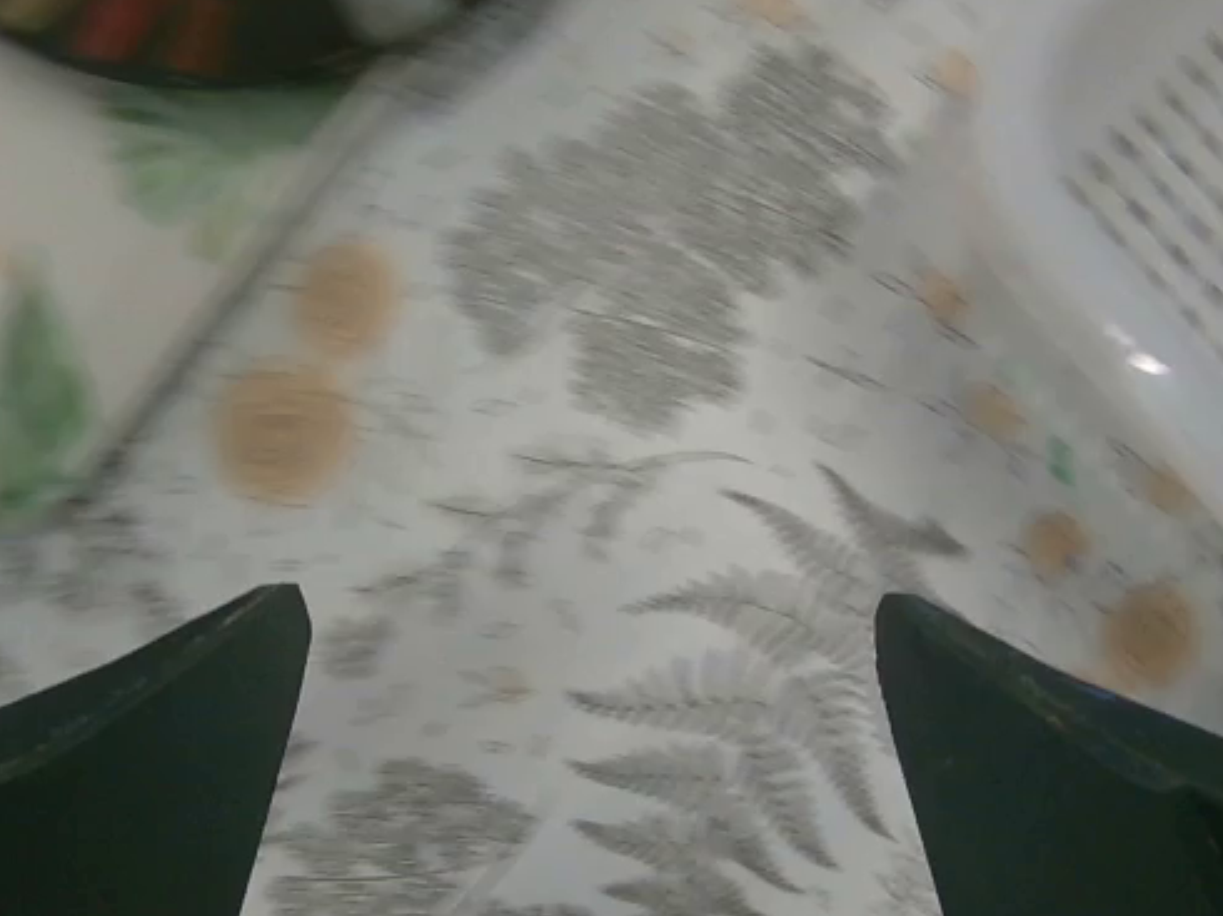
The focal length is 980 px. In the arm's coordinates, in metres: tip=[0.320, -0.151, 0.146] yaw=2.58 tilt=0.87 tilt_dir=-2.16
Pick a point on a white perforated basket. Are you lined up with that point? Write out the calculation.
White perforated basket: pixel (1196, 123)
Spot straight below the gripper: (575, 554)
Gap right in the image ~ 0.176 m
Gap up in the image ~ 0.124 m
Image right, in the arm's axes = (cos(yaw), sin(yaw)) = (cos(2.58), sin(2.58)) = (-0.846, 0.533)
Image up, in the arm's axes = (-sin(yaw), cos(yaw)) = (-0.533, -0.846)
Move = gap right * image right + gap up * image up = 0.176 * (-0.846, 0.533) + 0.124 * (-0.533, -0.846) = (-0.215, -0.011) m
Target = tip + move = (0.320, -0.151) + (-0.215, -0.011) = (0.105, -0.162) m
Distance to move = sqrt((-0.215)**2 + (-0.011)**2) = 0.215 m
Lined up (within 0.02 m)? 0.215 >= 0.02, so no
